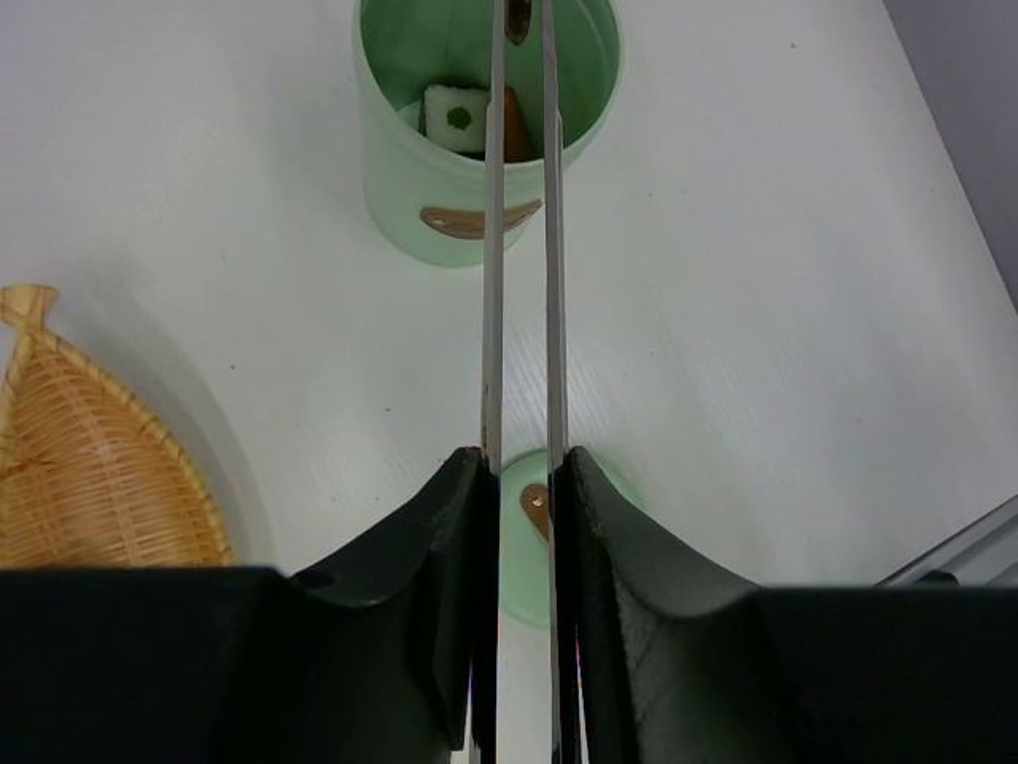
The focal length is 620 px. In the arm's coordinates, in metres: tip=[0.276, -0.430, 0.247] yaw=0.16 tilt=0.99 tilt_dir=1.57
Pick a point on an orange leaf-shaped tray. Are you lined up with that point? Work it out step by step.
Orange leaf-shaped tray: pixel (101, 489)
Spot straight below the gripper: (435, 454)
Gap right in the picture ≈ -0.176 m
Gap up in the picture ≈ -0.019 m
Picture right, in the arm's axes = (cos(yaw), sin(yaw)) = (cos(0.16), sin(0.16)) = (0.987, 0.159)
Picture up, in the arm's axes = (-sin(yaw), cos(yaw)) = (-0.159, 0.987)
Move = gap right × picture right + gap up × picture up = -0.176 × (0.987, 0.159) + (-0.019) × (-0.159, 0.987) = (-0.171, -0.047) m
Target = tip + move = (0.276, -0.430) + (-0.171, -0.047) = (0.105, -0.477) m
Length of the move = √((-0.171)² + (-0.047)²) = 0.177 m
Lined up (within 0.02 m)? 0.177 ≥ 0.02, so no
